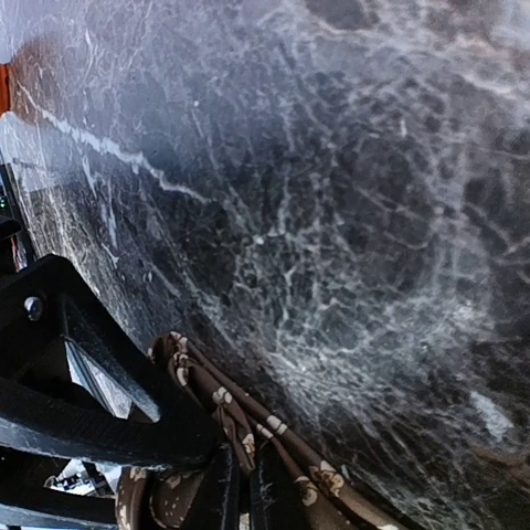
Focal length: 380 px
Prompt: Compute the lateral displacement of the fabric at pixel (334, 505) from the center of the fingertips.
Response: Right: 0.020 m.

